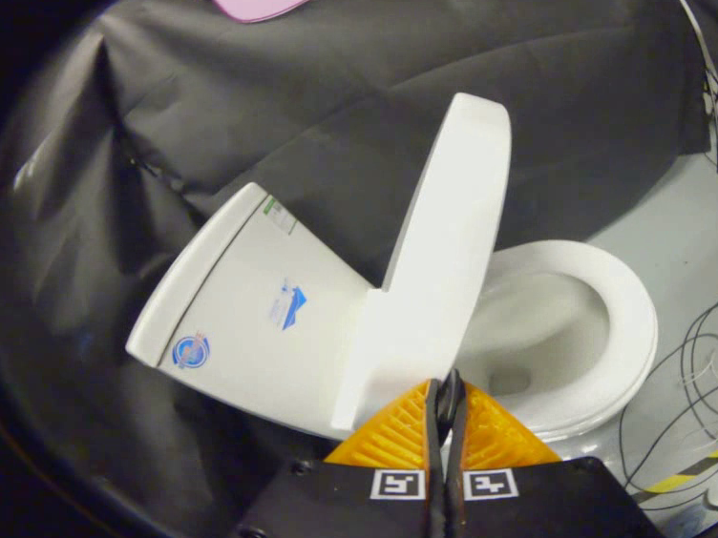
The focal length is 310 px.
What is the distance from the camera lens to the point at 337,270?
22.54 inches

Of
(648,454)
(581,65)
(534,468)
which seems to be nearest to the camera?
(534,468)

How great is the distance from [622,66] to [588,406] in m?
0.843

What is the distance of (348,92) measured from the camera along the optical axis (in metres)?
0.543

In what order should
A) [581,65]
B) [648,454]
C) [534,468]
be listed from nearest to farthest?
1. [534,468]
2. [648,454]
3. [581,65]

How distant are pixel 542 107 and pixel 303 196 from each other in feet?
1.938

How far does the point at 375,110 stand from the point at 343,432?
0.684 metres

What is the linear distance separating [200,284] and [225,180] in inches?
15.79

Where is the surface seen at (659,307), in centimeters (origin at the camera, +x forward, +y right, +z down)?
(49.3, 70.9, 11.6)

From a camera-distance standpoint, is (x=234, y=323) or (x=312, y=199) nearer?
(x=234, y=323)

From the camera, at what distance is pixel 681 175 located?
0.698m

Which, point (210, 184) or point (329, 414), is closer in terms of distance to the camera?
point (329, 414)

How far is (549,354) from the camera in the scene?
16.66 inches

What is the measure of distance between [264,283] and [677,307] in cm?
88.6

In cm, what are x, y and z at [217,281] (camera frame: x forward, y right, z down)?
(38.4, -19.0, 1.9)

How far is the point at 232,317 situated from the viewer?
0.386 metres

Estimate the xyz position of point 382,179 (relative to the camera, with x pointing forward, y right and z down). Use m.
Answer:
(0.673, 0.044, -0.227)

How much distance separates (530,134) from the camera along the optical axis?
1.858 feet

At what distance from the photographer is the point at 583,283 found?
1.127ft

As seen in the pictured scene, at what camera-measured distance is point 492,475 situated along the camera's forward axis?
2.38 inches

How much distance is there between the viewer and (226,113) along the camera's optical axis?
0.556 meters

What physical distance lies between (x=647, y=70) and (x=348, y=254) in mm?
997

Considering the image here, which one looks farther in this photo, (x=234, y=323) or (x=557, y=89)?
(x=557, y=89)
